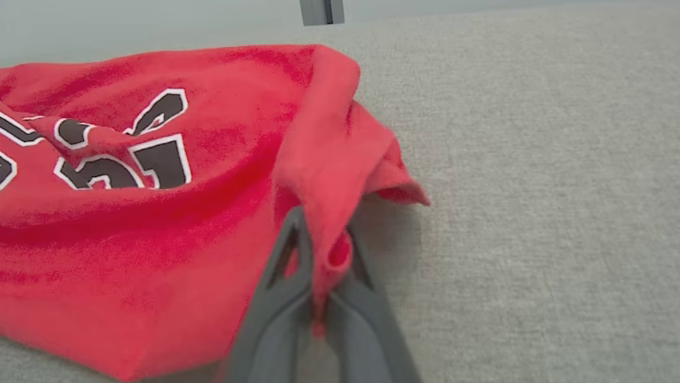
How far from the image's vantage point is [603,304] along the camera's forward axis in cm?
15.7

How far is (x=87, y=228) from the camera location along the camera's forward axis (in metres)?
0.184

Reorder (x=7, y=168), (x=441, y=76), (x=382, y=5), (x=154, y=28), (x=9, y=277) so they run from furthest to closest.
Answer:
1. (x=154, y=28)
2. (x=382, y=5)
3. (x=441, y=76)
4. (x=7, y=168)
5. (x=9, y=277)

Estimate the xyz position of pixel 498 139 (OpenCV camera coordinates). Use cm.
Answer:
(7.8, -2.6, 22.5)

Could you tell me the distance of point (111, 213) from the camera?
183 mm

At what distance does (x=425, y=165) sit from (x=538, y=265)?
6.9cm

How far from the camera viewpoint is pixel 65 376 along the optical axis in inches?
6.16

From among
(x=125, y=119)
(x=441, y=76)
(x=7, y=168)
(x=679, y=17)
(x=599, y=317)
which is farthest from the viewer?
(x=679, y=17)

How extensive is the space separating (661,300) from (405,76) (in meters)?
0.183

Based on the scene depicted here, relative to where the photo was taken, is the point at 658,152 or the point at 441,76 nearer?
the point at 658,152

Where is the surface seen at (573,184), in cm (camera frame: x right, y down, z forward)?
(10.1, -0.3, 19.8)

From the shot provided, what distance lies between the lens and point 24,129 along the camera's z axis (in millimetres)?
220

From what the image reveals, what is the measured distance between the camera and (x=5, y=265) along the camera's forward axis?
17.7cm

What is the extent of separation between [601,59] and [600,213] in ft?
0.463

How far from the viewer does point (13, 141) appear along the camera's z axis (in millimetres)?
213

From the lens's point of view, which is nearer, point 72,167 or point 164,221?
point 164,221

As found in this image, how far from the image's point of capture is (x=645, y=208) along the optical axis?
18.5 centimetres

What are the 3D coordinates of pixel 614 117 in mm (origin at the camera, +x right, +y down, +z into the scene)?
(138, -37, 231)

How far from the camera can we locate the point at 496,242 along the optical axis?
0.586ft

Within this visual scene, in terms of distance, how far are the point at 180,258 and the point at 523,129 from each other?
17.4cm

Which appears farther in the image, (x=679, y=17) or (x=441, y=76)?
(x=679, y=17)

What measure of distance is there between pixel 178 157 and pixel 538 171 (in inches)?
6.41

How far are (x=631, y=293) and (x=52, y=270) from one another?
22.0 cm
